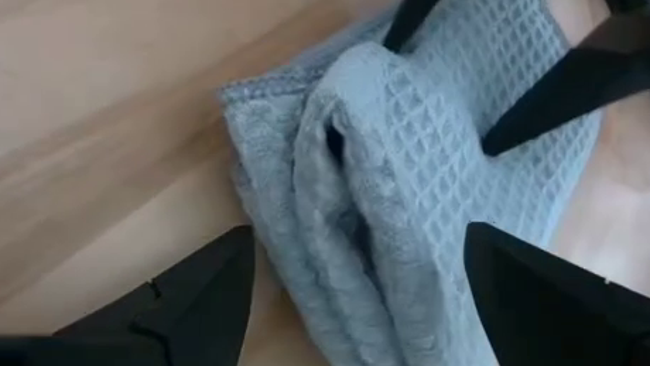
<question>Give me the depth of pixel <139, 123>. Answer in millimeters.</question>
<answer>approx. 101 millimeters</answer>
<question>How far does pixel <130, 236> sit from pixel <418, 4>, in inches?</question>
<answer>approx. 4.7 inches</answer>
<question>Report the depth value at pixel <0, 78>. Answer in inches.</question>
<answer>approx. 3.4 inches</answer>
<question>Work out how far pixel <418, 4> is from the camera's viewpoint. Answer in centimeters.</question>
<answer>approx. 15.6 centimeters</answer>
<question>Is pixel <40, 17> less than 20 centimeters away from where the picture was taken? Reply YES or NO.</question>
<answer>YES</answer>
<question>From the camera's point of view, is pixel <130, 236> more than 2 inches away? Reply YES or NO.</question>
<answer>YES</answer>
